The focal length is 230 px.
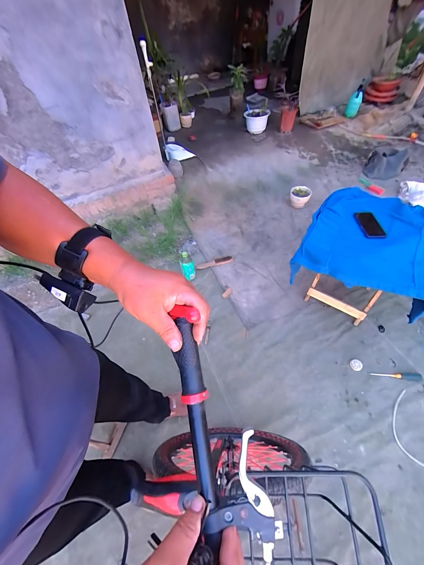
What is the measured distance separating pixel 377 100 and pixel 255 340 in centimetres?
234.6

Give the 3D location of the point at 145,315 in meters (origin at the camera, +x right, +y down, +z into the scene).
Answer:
(-0.082, 0.040, 0.278)

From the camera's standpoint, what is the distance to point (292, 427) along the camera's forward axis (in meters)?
0.99

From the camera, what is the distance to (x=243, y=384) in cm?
111.3

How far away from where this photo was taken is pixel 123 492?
62.9 cm

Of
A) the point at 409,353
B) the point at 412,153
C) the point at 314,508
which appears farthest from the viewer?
the point at 412,153

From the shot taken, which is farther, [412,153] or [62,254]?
[412,153]

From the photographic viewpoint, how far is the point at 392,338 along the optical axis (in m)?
1.14

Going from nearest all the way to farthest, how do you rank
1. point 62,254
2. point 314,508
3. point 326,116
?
point 62,254 → point 314,508 → point 326,116

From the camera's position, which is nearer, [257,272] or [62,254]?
[62,254]

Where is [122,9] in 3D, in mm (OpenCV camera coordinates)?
(-553, -1683, 1396)

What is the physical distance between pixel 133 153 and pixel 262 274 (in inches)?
53.18

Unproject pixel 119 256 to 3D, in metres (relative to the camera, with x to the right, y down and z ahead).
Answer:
(-0.122, -0.034, 0.298)

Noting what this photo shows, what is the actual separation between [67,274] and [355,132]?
2.37m

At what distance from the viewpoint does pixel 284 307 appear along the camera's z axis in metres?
1.33

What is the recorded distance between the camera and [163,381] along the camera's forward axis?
119.2 cm

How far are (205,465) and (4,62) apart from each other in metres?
2.00

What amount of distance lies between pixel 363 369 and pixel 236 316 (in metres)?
0.67

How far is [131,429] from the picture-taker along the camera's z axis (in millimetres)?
1024

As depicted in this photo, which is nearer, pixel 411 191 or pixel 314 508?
pixel 314 508

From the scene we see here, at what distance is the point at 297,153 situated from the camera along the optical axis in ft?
6.60

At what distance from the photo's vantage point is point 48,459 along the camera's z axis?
24.3 centimetres

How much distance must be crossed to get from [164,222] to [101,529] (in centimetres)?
179.3
